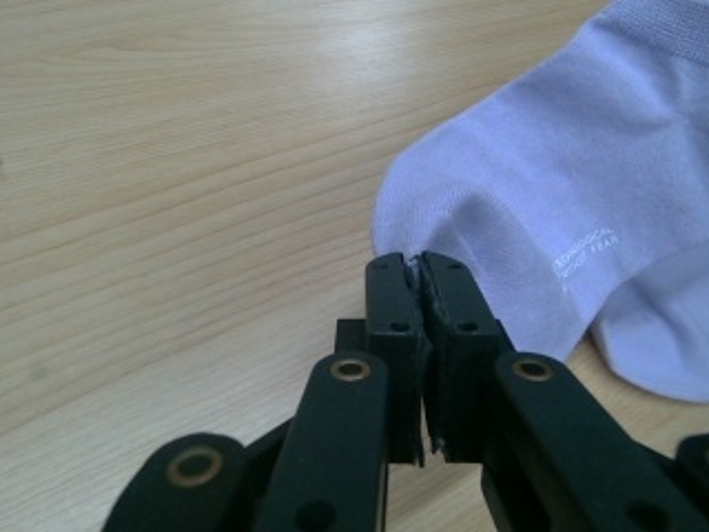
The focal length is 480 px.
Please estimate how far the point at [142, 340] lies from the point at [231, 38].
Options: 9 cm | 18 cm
18 cm
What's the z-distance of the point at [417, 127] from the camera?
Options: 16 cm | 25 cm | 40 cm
25 cm
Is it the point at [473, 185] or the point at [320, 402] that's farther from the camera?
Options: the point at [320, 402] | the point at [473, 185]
the point at [473, 185]
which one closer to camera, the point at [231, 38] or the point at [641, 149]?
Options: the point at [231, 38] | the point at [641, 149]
the point at [641, 149]
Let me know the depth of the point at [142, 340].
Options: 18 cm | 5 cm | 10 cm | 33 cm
18 cm
